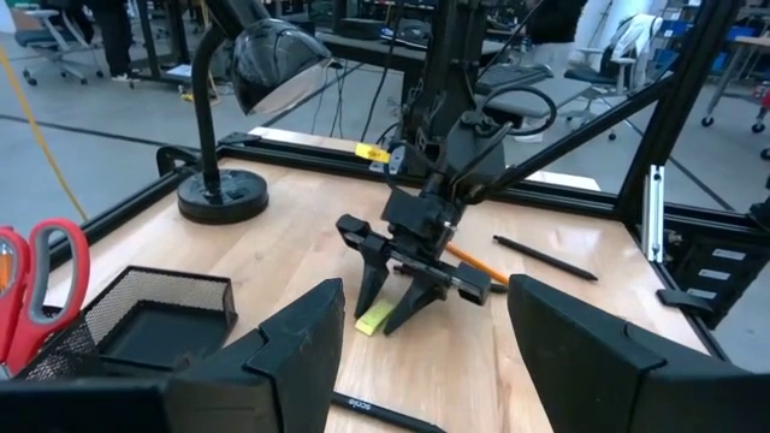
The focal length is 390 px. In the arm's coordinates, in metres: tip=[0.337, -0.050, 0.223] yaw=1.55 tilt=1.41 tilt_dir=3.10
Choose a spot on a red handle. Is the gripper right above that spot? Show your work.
Red handle: pixel (36, 326)
Going straight down, the gripper lands: below the picture
Offset right in the picture ≈ -0.223 m
Offset up in the picture ≈ 0.097 m
Picture right, in the arm's axes = (cos(yaw), sin(yaw)) = (cos(1.55), sin(1.55)) = (0.021, 1.000)
Picture up, in the arm's axes = (-sin(yaw), cos(yaw)) = (-1.000, 0.021)
Move = offset right × picture right + offset up × picture up = -0.223 × (0.021, 1.000) + 0.097 × (-1.000, 0.021) = (-0.102, -0.221) m
New position = tip + move = (0.337, -0.050) + (-0.102, -0.221) = (0.235, -0.271) m
Distance to move = √((-0.102)² + (-0.221)²) = 0.243 m
Lined up (within 0.02 m)? 0.243 ≥ 0.02, so no
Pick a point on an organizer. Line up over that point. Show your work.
Organizer: pixel (157, 324)
Going straight down, the gripper lands: below the picture
Offset right in the picture ≈ -0.211 m
Offset up in the picture ≈ 0.195 m
Picture right, in the arm's axes = (cos(yaw), sin(yaw)) = (cos(1.55), sin(1.55)) = (0.021, 1.000)
Picture up, in the arm's axes = (-sin(yaw), cos(yaw)) = (-1.000, 0.021)
Move = offset right × picture right + offset up × picture up = -0.211 × (0.021, 1.000) + 0.195 × (-1.000, 0.021) = (-0.199, -0.207) m
New position = tip + move = (0.337, -0.050) + (-0.199, -0.207) = (0.138, -0.257) m
Distance to move = √((-0.199)² + (-0.207)²) = 0.287 m
Lined up already (within 0.02 m)? 0.287 ≥ 0.02, so no
